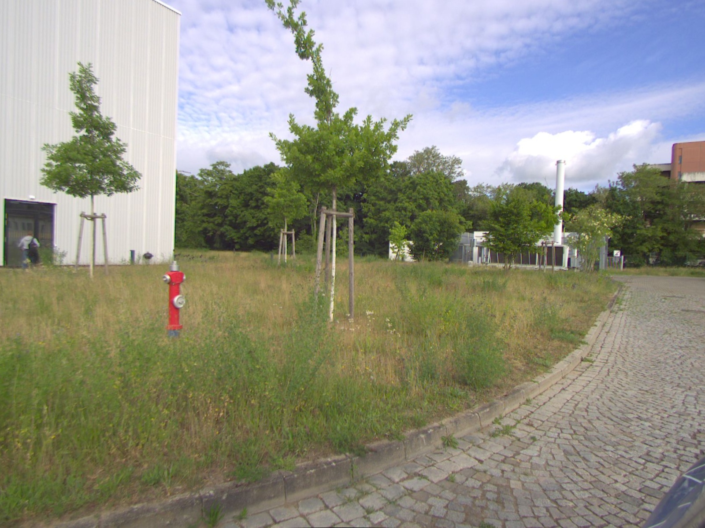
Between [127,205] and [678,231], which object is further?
[678,231]

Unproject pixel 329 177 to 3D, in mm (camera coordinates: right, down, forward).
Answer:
(-401, -1450, 7609)

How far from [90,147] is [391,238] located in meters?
20.1

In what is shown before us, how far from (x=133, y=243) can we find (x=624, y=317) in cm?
2257

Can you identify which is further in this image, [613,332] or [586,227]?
[586,227]

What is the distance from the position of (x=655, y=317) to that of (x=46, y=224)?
89.3 feet

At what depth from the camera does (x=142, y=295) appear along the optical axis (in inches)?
388

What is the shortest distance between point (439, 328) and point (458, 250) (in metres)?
37.2

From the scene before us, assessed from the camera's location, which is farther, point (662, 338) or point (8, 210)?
point (8, 210)

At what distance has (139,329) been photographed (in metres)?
6.77

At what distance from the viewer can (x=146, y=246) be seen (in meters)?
24.1

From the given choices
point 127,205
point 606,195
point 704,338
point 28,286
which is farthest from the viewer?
point 606,195

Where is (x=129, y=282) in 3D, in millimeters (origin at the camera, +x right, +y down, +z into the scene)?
(-5381, 437, 10474)

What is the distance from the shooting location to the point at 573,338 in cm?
757

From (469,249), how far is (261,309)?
3847cm

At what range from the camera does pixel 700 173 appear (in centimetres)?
7285

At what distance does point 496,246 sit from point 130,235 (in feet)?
62.8

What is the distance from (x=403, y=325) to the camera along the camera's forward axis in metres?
7.36

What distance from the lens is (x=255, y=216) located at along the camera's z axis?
7484 cm

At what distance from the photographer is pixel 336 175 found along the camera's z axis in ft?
24.1

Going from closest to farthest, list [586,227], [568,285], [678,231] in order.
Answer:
1. [568,285]
2. [586,227]
3. [678,231]

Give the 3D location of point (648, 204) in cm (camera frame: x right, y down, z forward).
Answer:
(4085, -795, 6098)

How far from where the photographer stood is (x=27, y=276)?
35.0 feet
